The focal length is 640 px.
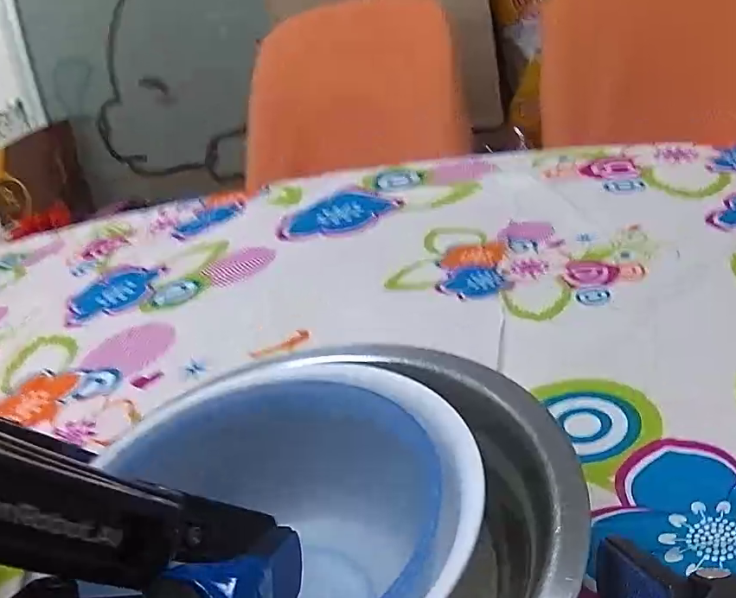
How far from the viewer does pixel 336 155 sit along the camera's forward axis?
0.977 m

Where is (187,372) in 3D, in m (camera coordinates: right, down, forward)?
(-0.091, 0.035, 0.315)

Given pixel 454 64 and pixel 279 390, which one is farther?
pixel 454 64

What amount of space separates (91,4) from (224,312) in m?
1.612

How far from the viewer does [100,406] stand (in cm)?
30.7

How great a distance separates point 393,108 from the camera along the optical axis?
919mm

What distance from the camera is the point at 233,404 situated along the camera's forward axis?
0.582 ft

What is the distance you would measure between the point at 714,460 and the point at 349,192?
1.224 ft

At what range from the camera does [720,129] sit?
2.632 feet

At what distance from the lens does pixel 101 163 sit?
1791 millimetres

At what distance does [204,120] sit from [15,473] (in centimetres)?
168.6

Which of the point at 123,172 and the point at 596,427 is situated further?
the point at 123,172

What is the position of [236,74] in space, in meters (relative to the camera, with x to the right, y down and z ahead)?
(-0.345, -0.576, 1.567)

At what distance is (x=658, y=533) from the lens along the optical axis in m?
0.163

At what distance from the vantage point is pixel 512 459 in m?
0.134

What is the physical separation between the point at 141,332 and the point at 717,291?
12.40 inches

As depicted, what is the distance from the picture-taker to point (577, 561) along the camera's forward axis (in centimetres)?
10.4

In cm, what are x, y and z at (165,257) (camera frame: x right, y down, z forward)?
(-15.6, -3.4, 48.2)

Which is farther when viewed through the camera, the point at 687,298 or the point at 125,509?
the point at 687,298

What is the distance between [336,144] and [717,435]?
33.34 inches

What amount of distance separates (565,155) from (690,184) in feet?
0.388

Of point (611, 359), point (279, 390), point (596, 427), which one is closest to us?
point (279, 390)

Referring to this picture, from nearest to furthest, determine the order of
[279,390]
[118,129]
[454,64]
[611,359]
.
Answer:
1. [279,390]
2. [611,359]
3. [454,64]
4. [118,129]
